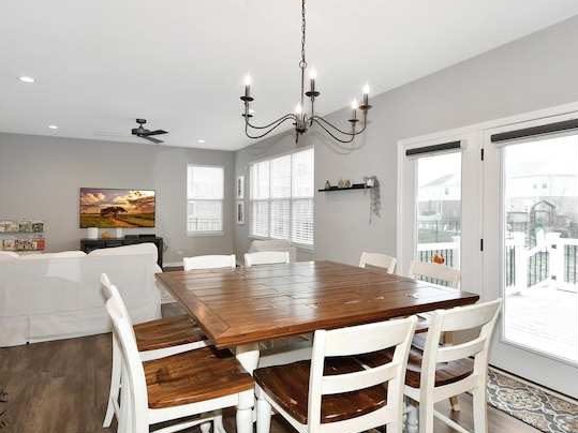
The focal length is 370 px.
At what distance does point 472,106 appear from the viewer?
3293 millimetres

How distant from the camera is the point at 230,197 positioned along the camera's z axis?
28.7 feet

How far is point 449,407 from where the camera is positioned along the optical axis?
2480mm

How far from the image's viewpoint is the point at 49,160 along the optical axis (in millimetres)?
7135

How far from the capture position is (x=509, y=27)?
9.06 ft

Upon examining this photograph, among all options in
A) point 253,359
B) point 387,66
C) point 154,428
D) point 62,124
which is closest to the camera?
point 253,359

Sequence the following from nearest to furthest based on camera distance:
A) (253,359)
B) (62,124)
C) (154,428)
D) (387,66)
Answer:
1. (253,359)
2. (154,428)
3. (387,66)
4. (62,124)

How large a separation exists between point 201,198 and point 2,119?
3776 millimetres

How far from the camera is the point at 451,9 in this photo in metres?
2.54

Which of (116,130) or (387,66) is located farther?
(116,130)

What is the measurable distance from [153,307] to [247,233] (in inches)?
160

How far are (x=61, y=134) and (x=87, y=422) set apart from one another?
245 inches

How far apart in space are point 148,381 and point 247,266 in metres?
1.45

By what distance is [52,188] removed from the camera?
23.5ft

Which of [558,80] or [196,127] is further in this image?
[196,127]

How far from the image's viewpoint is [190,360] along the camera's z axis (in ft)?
5.99

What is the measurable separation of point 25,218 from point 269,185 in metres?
4.57

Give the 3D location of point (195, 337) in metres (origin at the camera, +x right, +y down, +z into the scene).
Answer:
(-0.51, 0.66, 2.02)

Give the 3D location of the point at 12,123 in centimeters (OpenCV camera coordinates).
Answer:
(-450, -151, 609)

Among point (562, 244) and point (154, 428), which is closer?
point (154, 428)

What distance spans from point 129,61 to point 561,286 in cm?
407

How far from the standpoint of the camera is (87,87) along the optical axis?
423 cm

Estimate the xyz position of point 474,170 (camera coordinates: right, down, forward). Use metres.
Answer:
(1.64, -0.40, 3.28)
